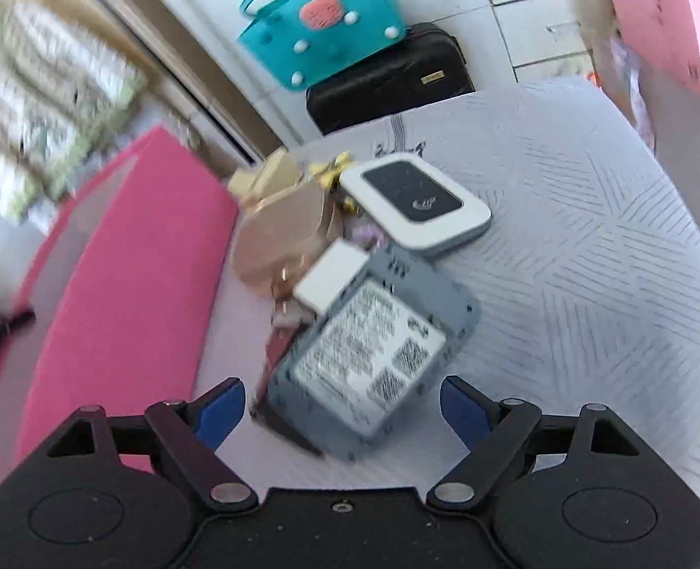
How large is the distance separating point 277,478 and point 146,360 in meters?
0.109

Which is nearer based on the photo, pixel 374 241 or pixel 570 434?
pixel 570 434

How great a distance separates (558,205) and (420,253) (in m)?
0.085

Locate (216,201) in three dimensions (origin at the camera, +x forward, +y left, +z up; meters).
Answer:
(0.306, 0.114, 0.072)

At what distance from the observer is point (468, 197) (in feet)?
0.662

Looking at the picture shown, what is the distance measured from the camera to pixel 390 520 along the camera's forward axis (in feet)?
0.164

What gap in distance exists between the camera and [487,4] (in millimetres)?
697

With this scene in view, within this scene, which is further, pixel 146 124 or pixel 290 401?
pixel 146 124

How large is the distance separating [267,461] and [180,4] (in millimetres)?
1050

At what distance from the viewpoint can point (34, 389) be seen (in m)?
0.134

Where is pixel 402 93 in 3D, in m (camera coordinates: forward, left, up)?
(0.721, -0.113, 0.405)

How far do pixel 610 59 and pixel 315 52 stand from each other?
0.750 metres

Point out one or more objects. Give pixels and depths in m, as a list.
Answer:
- black case (392,79): 0.698 m
- white block (331,277): 0.201 m
- rose-gold compact (285,236): 0.227 m
- pink box (128,272): 0.208 m
- white label (371,343): 0.167 m

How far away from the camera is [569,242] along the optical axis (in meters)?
0.170

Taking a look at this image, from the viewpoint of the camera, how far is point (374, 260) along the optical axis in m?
0.181

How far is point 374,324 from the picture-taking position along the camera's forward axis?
169 mm

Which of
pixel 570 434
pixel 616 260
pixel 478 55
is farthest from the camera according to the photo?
pixel 478 55

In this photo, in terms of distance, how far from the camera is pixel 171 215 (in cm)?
25.4
